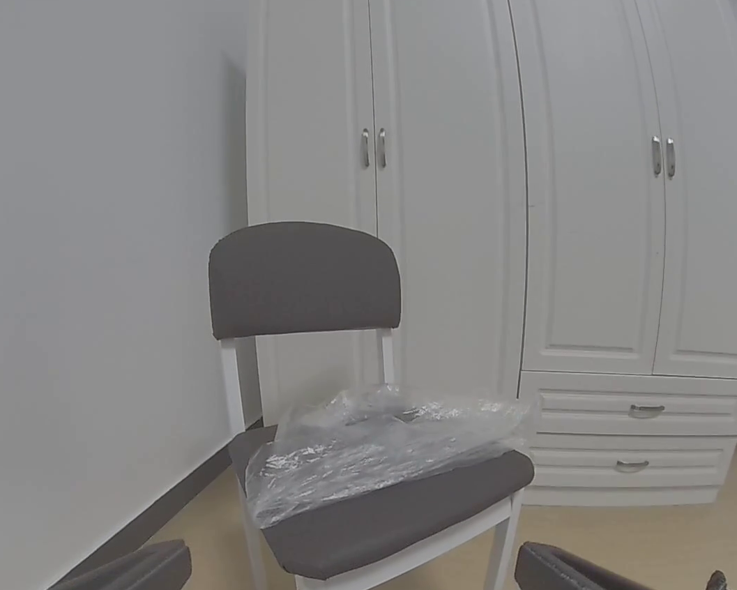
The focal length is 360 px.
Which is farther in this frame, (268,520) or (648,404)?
(648,404)

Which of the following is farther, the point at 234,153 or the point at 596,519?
the point at 234,153

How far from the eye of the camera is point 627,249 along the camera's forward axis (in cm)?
86.8

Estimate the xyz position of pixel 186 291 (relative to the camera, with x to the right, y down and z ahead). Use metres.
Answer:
(-0.585, -0.026, 1.097)

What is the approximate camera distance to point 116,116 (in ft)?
2.667

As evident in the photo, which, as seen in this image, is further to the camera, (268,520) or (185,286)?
(185,286)

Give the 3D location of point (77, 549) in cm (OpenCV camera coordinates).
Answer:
(-68.6, 55.8, 54.9)

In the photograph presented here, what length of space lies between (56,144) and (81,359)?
50.2 centimetres

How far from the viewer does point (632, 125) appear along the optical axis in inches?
33.18

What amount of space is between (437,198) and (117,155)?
2.802 ft

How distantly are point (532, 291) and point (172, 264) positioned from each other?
3.424 feet

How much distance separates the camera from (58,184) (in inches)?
25.65

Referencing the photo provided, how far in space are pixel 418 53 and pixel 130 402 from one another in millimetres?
1237

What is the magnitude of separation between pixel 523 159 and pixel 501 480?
81.2 cm

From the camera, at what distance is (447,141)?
37.49 inches

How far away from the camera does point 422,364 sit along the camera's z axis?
3.285 ft

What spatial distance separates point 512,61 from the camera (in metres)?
0.899

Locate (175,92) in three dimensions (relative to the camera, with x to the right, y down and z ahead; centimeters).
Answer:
(-60.9, -68.8, 104.5)

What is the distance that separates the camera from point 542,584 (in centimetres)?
6.5

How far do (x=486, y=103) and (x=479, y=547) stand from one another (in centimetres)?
118.6

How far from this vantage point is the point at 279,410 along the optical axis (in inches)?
43.41

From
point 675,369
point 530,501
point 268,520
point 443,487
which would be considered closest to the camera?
point 268,520

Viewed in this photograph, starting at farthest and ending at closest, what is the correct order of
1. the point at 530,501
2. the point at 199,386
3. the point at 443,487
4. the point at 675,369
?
the point at 199,386, the point at 530,501, the point at 675,369, the point at 443,487
